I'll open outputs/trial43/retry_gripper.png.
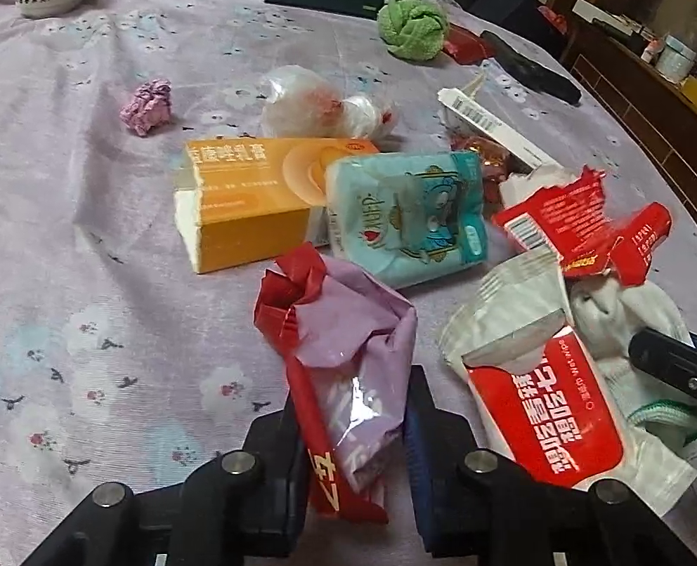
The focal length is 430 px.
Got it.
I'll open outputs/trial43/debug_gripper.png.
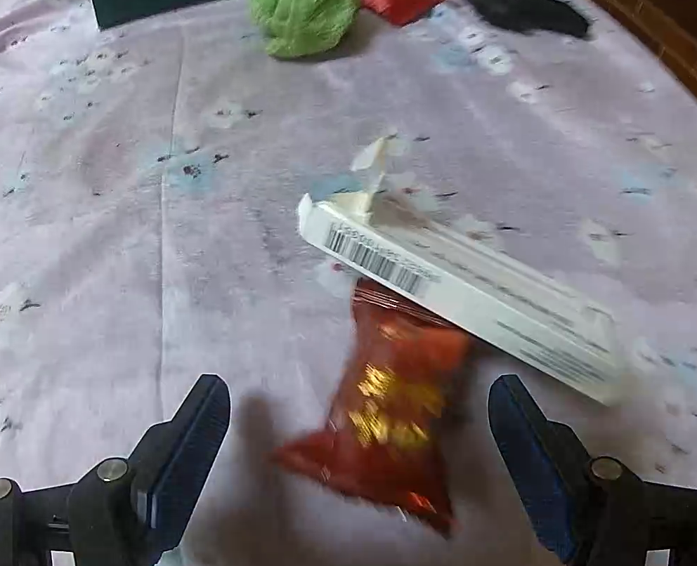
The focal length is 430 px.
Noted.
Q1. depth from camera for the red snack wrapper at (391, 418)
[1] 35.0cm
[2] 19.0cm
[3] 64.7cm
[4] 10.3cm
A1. [4]

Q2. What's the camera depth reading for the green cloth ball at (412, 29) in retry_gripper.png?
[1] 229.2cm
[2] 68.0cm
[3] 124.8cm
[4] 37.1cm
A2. [4]

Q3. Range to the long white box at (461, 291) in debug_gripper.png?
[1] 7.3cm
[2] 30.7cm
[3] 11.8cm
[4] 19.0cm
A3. [3]

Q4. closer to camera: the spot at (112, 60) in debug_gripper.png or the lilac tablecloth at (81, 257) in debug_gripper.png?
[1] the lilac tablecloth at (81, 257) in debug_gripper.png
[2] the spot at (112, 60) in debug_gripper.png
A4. [1]

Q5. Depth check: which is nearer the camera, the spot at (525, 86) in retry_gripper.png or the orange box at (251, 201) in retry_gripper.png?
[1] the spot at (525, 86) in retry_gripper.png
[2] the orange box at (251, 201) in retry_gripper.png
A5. [2]

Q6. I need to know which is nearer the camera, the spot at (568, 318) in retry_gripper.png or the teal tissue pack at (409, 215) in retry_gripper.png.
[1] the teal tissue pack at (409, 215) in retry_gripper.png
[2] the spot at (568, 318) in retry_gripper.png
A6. [2]

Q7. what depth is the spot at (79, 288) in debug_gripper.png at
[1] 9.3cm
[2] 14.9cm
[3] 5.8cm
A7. [2]

